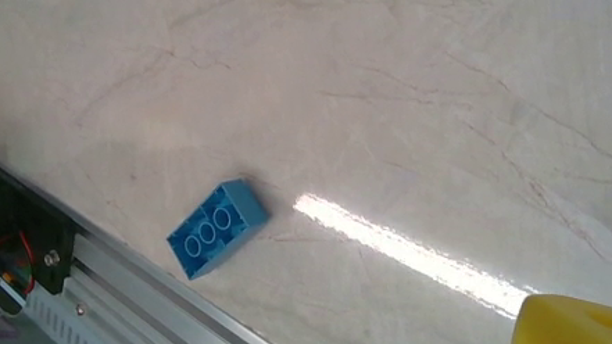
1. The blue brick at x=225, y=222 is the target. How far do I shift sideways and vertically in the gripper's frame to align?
Left: 0.6cm, down: 12.6cm.
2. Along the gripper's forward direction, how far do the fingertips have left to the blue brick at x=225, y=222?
19.9cm.
